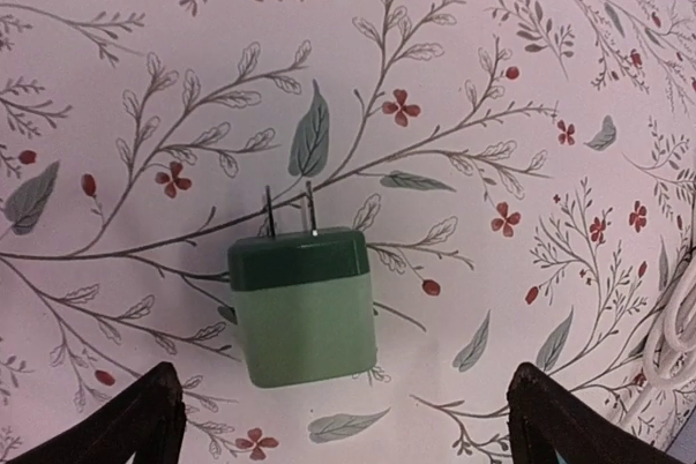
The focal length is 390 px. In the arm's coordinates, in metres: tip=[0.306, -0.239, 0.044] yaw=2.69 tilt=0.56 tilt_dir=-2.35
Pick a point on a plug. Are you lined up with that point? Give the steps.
Plug: at (305, 306)
Where the gripper would land: (334, 372)
Offset right in the image ≈ -0.008 m
Offset up in the image ≈ 0.022 m
Image right, in the arm's axes = (cos(yaw), sin(yaw)) = (cos(2.69), sin(2.69)) = (-0.900, 0.436)
Image up, in the arm's axes = (-sin(yaw), cos(yaw)) = (-0.436, -0.900)
Move = offset right * image right + offset up * image up = -0.008 * (-0.900, 0.436) + 0.022 * (-0.436, -0.900) = (-0.002, -0.023) m
Target = tip + move = (0.306, -0.239) + (-0.002, -0.023) = (0.304, -0.262) m
Length of the move = sqrt((-0.002)^2 + (-0.023)^2) = 0.023 m
Lined up (within 0.02 m)? 0.023 >= 0.02, so no
